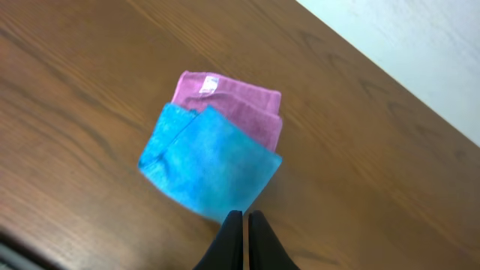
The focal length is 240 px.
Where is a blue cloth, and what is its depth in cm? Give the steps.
Position in the image: (204, 163)
Opposite edges: (155, 126), (254, 198)
Apparent span = √((254 - 155)² + (198 - 126)²) = 122 px
Actual span ≈ 16.4 cm
Distance from the camera = focal length × actual span / apparent span = 240 × 16.4 / 122 = 32.3 cm
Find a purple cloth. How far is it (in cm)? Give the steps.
Position in the image: (247, 103)
Opposite edges: (182, 75), (281, 124)
Apparent span = √((281 - 182)² + (124 - 75)²) = 110 px
Actual span ≈ 17.2 cm
Distance from the camera = focal length × actual span / apparent span = 240 × 17.2 / 110 = 37.5 cm
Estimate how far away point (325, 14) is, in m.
0.635
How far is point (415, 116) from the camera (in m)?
0.637
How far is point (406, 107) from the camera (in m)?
0.638
